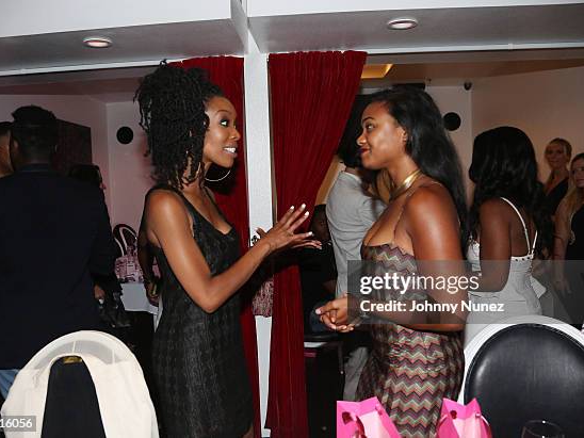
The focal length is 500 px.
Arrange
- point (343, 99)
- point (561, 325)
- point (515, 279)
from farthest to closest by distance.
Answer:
point (343, 99) → point (515, 279) → point (561, 325)

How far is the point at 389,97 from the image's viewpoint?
1673mm

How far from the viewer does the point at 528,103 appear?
5709 mm

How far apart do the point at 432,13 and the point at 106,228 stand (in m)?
1.89

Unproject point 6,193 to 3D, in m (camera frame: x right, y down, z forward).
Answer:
(-1.12, -0.10, 1.96)

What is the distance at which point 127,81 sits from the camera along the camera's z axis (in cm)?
586

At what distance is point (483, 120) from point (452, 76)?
2.47 ft

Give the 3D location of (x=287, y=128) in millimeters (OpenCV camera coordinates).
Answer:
(-29, -548, 3027)

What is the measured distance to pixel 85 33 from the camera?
103 inches

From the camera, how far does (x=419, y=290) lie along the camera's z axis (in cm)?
154

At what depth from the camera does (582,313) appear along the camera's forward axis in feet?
12.5

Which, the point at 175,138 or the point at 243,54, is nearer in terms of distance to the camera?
the point at 175,138

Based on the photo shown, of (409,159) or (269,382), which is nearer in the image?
(409,159)

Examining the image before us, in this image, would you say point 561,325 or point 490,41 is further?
point 490,41

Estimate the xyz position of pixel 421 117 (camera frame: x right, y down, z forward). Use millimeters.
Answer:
(422, -330, 1636)

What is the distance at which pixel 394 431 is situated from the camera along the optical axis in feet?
2.92

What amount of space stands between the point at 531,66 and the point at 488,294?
408 cm

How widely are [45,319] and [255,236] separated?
4.47 ft

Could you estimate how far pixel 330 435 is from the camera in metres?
3.23

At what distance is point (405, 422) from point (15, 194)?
1.66 metres

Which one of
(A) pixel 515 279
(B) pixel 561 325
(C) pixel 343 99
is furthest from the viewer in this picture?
(C) pixel 343 99

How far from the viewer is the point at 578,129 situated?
503 centimetres

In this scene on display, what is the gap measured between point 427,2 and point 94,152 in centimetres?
558
